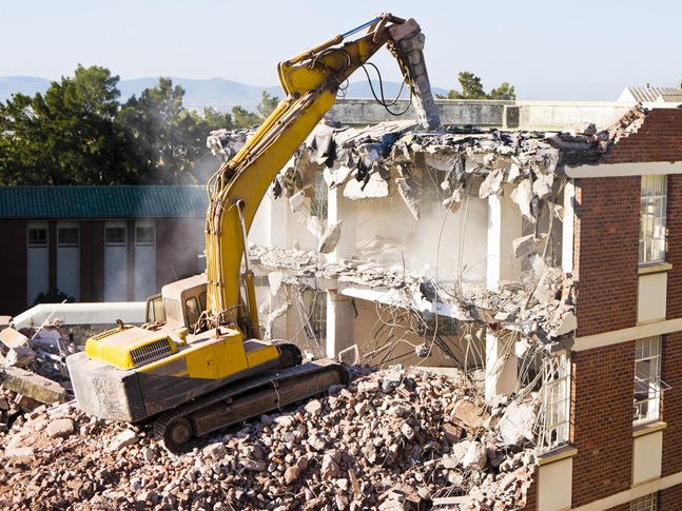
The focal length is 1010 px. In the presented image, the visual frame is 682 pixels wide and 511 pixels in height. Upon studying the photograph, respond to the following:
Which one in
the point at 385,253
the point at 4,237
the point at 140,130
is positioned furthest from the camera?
the point at 140,130

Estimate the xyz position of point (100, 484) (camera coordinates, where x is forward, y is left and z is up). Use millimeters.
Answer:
(14934, 3536, -3366)

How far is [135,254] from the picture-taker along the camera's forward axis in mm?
38036

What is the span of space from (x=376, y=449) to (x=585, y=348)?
3.58 metres

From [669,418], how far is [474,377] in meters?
3.36

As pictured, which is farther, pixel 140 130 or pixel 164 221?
pixel 140 130

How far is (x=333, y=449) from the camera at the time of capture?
15519 mm

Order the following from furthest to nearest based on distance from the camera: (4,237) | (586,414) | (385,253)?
(4,237)
(385,253)
(586,414)

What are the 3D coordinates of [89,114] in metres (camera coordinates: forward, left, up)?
(44.18, 10.96, 6.15)

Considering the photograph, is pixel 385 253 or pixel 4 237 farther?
pixel 4 237

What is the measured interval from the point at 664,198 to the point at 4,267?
87.7 ft

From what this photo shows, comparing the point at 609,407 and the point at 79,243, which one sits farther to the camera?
the point at 79,243

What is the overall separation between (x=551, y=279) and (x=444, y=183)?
2.78m

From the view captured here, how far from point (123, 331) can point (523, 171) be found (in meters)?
6.84

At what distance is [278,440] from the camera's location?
1558 centimetres

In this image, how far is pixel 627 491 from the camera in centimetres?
1661

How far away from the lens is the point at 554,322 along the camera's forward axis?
15200 mm

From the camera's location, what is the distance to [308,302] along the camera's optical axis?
2347 cm

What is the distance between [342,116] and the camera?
2588 centimetres

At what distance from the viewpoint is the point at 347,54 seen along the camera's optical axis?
1786 cm

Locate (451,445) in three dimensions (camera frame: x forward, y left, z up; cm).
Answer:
(1608, -176, -302)

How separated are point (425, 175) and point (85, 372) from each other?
25.5 ft

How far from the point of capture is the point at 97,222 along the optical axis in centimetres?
3731
